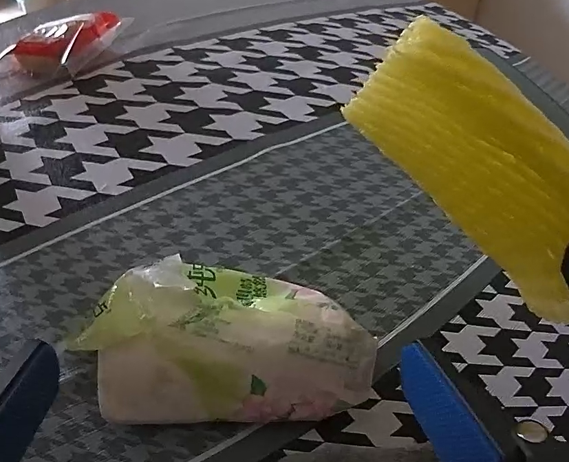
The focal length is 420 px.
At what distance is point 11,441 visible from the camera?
6.8cm

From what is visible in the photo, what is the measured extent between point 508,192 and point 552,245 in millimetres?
24

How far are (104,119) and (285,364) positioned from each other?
16.7 centimetres

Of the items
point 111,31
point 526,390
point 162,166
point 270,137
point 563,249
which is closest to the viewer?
point 563,249

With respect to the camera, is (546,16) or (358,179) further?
(546,16)

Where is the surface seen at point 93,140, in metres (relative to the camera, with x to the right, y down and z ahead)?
(-0.096, -0.046, 0.197)

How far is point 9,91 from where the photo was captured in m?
0.221

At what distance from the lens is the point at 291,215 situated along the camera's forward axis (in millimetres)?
178

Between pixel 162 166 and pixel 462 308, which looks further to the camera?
pixel 162 166

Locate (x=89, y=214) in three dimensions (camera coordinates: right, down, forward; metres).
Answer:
(-0.082, -0.007, 0.166)

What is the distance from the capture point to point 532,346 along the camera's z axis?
0.489ft

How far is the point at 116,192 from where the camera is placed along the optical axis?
176mm

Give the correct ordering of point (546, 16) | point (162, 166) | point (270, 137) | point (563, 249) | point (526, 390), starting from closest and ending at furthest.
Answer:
point (563, 249), point (526, 390), point (162, 166), point (270, 137), point (546, 16)

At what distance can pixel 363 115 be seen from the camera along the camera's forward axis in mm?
114

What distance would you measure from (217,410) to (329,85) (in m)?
0.203

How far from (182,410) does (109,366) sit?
0.94 inches

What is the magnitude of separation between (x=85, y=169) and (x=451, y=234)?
0.563 feet

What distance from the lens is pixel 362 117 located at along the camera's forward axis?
114 millimetres

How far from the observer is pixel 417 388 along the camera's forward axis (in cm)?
10.3

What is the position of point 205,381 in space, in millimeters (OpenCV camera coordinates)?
(-21, 41, 109)

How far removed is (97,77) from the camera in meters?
0.235

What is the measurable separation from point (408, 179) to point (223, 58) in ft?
0.477

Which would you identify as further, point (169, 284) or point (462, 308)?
point (462, 308)
